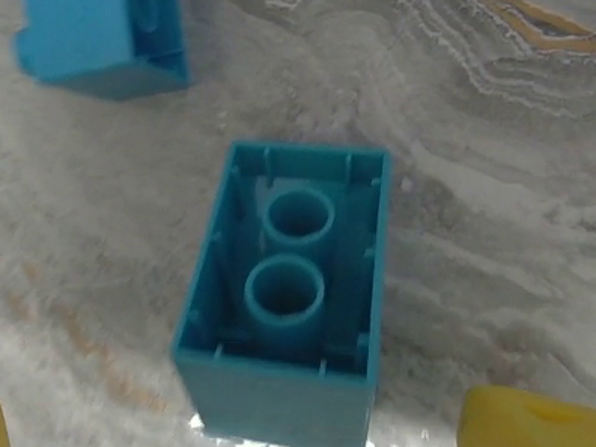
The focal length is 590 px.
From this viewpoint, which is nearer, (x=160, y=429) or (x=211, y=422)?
(x=211, y=422)

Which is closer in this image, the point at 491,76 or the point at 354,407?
the point at 354,407

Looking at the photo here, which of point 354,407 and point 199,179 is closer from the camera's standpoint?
point 354,407

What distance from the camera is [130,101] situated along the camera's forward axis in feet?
0.42

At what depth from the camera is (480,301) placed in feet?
0.40

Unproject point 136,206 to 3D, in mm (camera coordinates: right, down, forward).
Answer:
(-36, -4, 129)

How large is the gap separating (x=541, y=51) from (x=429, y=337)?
6.0 cm

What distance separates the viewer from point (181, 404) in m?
0.13

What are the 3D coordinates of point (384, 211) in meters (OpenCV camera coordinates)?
(0.015, -0.002, 0.105)

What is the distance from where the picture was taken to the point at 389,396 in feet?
0.41

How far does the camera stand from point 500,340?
0.402 feet

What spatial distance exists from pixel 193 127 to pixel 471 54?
5.8 centimetres

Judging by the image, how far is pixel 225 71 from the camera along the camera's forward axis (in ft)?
0.41

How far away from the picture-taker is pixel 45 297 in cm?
13.4

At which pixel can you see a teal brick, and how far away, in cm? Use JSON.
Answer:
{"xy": [288, 295], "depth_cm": 10.8}

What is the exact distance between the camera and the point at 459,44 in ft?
0.39

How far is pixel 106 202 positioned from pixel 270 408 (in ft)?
0.20

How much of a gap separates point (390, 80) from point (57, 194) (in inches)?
3.08
